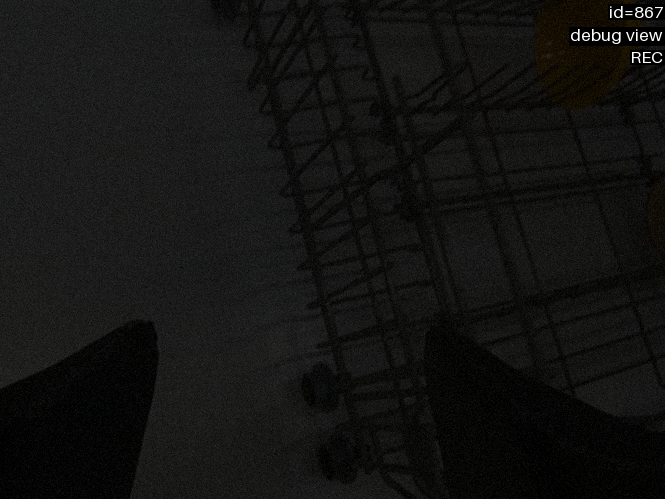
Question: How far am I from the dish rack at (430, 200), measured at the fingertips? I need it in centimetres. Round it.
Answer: 16

